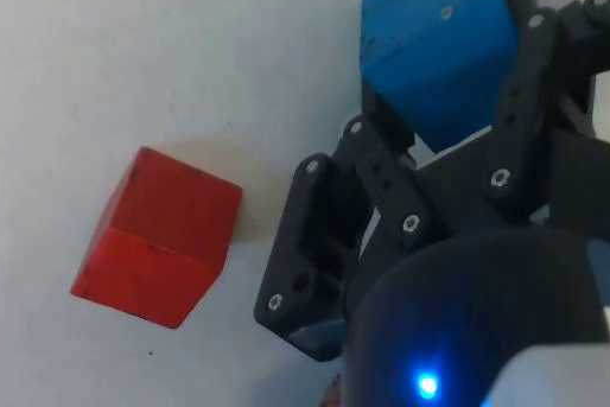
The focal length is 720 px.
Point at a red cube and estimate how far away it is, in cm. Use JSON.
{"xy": [158, 249], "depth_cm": 28.7}
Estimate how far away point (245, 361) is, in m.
0.424
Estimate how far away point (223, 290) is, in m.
0.382
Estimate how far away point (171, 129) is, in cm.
31.1
